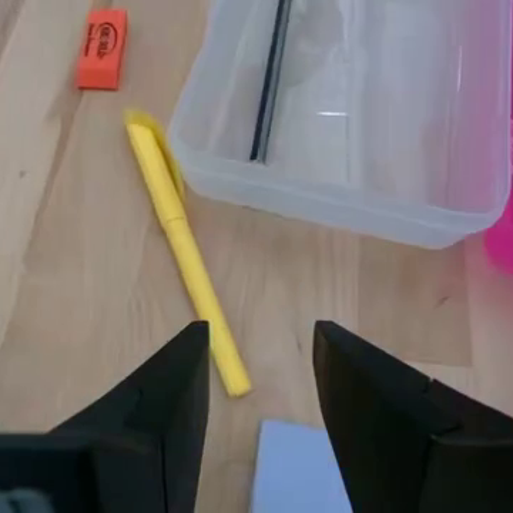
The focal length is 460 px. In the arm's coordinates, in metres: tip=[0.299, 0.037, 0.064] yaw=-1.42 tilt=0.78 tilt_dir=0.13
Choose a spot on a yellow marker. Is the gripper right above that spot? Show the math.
Yellow marker: pixel (183, 254)
Going straight down, the gripper lands at: (240, 384)
Offset right in the image ≈ -0.023 m
Offset up in the image ≈ 0.053 m
Image right, in the arm's axes = (cos(yaw), sin(yaw)) = (cos(-1.42), sin(-1.42)) = (0.150, -0.989)
Image up, in the arm's axes = (-sin(yaw), cos(yaw)) = (0.989, 0.150)
Move = offset right × image right + offset up × image up = -0.023 × (0.150, -0.989) + 0.053 × (0.989, 0.150) = (0.049, 0.031) m
New position = tip + move = (0.299, 0.037) + (0.049, 0.031) = (0.348, 0.068) m
Length of the move = √(0.049² + 0.031²) = 0.058 m
Lined up (within 0.02 m)? 0.058 ≥ 0.02, so no
